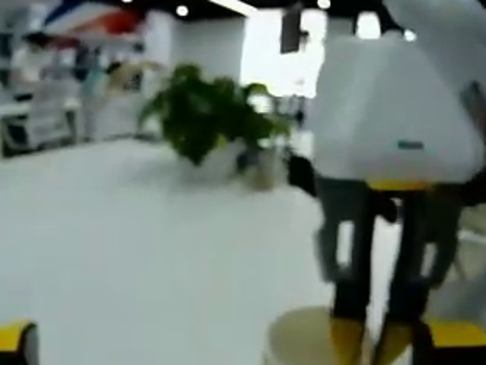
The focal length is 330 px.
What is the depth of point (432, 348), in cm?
7.3
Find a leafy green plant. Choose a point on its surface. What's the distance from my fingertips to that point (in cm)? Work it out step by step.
Where the fingertips would meet: at (210, 312), depth ≈ 12.4 cm
Leafy green plant: at (204, 113), depth ≈ 74.9 cm
Forward = object depth - fingertip depth = 74.9 - 12.4 = 62.5 cm
Right of the fingertips ≈ -2.4 cm
Down from the fingertips ≈ -21.4 cm
Distance = √(forward² + right² + down²) = √(62.5² + (-2.4)² + (-21.4)²) = 66.1 cm
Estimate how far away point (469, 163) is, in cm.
8.3
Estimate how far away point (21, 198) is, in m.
0.666
